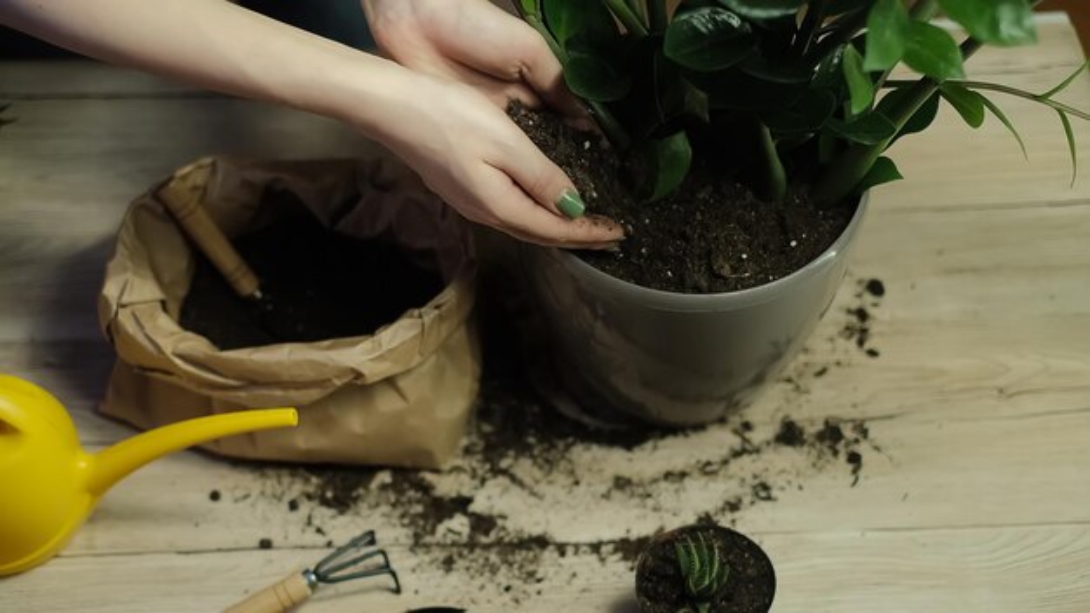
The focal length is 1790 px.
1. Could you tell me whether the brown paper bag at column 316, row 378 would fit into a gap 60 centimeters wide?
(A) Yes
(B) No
(A)
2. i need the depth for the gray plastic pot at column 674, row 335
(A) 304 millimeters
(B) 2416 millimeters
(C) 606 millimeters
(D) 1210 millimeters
(D)
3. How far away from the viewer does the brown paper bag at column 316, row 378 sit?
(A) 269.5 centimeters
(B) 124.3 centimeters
(B)
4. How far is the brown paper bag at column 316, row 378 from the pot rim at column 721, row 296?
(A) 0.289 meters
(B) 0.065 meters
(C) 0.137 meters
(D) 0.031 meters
(A)
